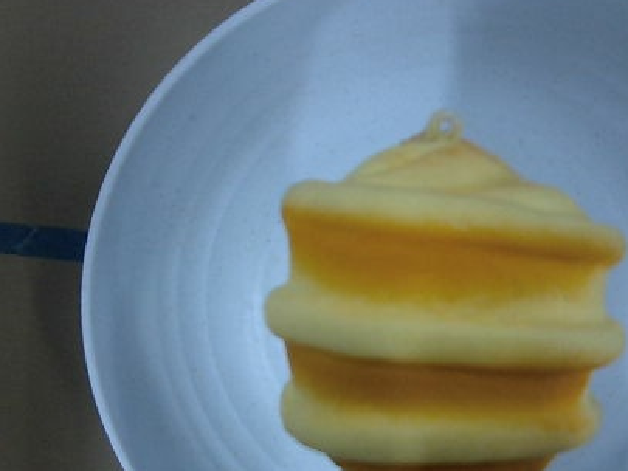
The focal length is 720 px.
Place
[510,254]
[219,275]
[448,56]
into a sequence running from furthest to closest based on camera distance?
1. [219,275]
2. [448,56]
3. [510,254]

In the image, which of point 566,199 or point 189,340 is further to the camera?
point 189,340

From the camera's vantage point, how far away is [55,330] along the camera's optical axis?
0.771 feet

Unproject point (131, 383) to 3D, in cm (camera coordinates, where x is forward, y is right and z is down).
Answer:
(21.1, -5.2, 4.3)

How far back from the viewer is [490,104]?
19.6cm

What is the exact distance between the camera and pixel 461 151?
11.6 centimetres

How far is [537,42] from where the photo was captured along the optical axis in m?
0.18

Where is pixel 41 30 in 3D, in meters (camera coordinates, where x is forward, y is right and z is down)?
(0.216, -0.078, -0.059)

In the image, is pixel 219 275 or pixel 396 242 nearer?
pixel 396 242

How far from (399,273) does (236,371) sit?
12.6 centimetres

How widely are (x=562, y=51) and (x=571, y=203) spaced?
9.0 cm

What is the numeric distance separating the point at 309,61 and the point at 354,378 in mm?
109

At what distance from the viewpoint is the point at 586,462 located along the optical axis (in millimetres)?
214

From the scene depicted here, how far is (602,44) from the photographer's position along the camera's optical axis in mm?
178

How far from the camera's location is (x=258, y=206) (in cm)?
21.2

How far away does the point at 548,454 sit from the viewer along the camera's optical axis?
0.353 ft

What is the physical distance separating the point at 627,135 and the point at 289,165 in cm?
9.5

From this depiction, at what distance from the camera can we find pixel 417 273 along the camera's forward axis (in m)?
0.10

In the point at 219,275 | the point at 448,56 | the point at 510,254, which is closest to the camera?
the point at 510,254

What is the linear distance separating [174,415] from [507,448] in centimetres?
13.6

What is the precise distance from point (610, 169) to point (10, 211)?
179 millimetres

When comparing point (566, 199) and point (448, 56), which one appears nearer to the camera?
point (566, 199)

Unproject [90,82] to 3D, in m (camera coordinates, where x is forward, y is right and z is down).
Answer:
(0.217, -0.065, -0.045)
